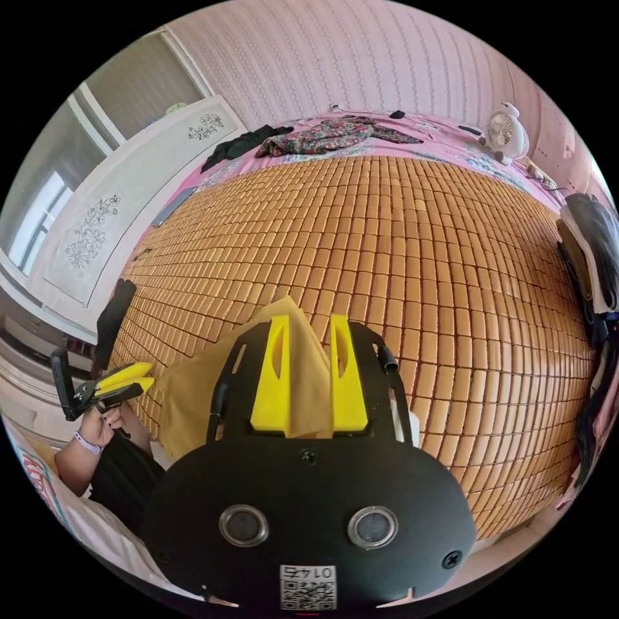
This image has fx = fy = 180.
1. How far into the scene is the surface at column 322, row 296, counting from the camera (inches)?
9.5
2. How far into the scene is the surface at column 246, row 230, counting from the camera (inches)?
13.6
3. How far into the scene is the surface at column 415, row 218, counting from the camera (inches)?
9.9
4. How far into the scene is the surface at column 302, row 389, counting from the camera (inches)?
7.6
5. How far into the scene is the surface at column 324, row 160, counting from the camera (inches)?
16.4
6. How far into the scene is the surface at column 459, row 299, counting from the camera (inches)?
7.3
